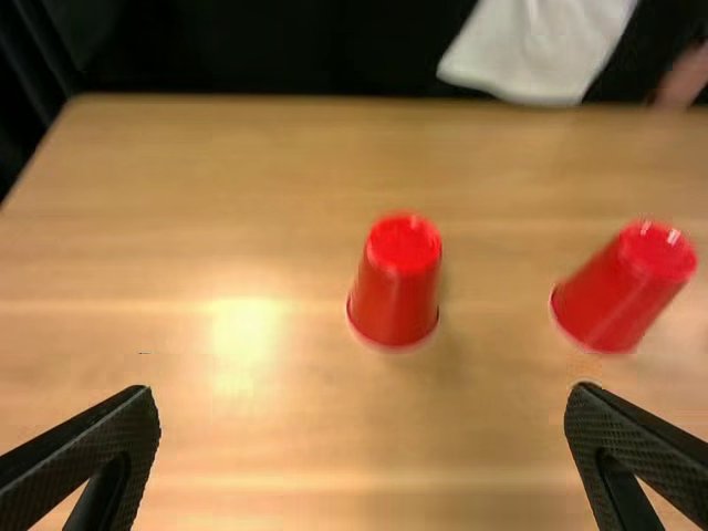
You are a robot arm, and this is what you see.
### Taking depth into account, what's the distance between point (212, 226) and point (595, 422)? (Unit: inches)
19

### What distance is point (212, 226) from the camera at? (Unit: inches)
20

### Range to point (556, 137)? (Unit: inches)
24

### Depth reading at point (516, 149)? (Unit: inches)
23

